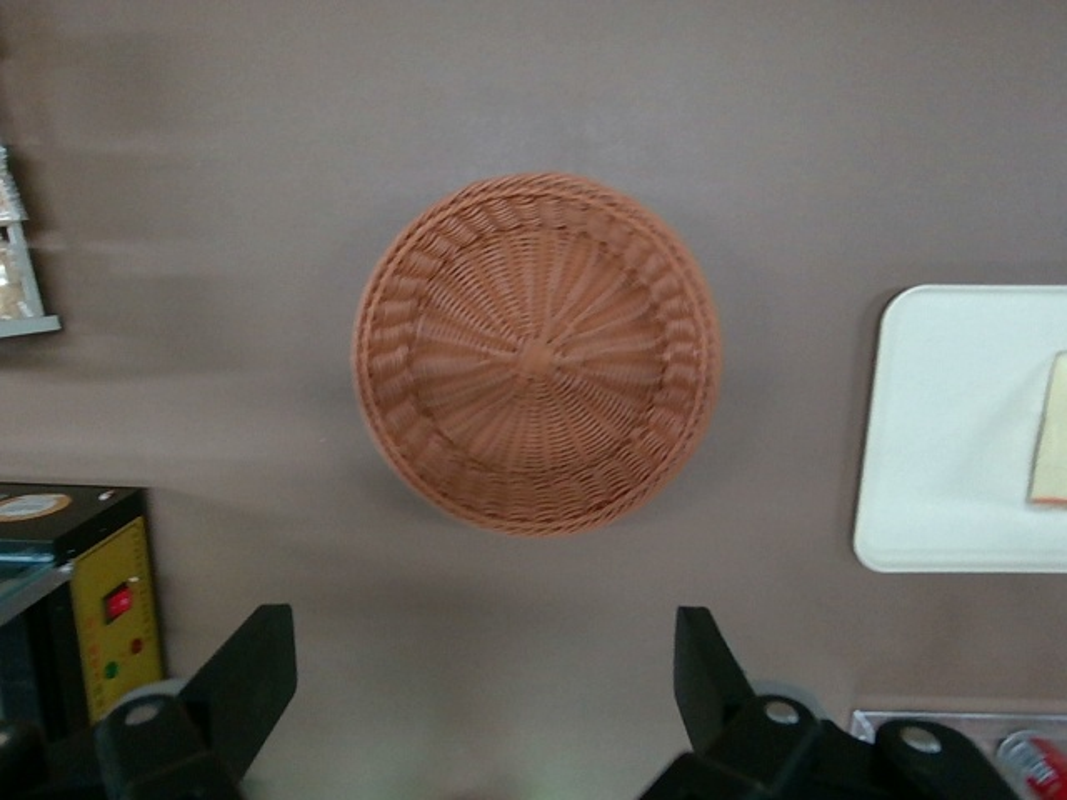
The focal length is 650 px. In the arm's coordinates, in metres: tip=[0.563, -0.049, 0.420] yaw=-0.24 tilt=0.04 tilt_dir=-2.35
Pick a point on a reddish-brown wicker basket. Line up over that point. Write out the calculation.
Reddish-brown wicker basket: pixel (536, 340)
Spot straight below the gripper: (531, 373)
Gap right in the picture ≈ 0.004 m
Gap up in the picture ≈ 0.029 m
Picture right, in the arm's axes = (cos(yaw), sin(yaw)) = (cos(-0.24), sin(-0.24)) = (0.971, -0.238)
Picture up, in the arm's axes = (-sin(yaw), cos(yaw)) = (0.238, 0.971)
Move = gap right · picture right + gap up · picture up = 0.004 · (0.971, -0.238) + 0.029 · (0.238, 0.971) = (0.011, 0.027) m
Goal = tip + move = (0.563, -0.049) + (0.011, 0.027) = (0.574, -0.022) m
Distance to move = √(0.011² + 0.027²) = 0.029 m
Lined up to begin with (within 0.02 m)? 0.029 ≥ 0.02, so no
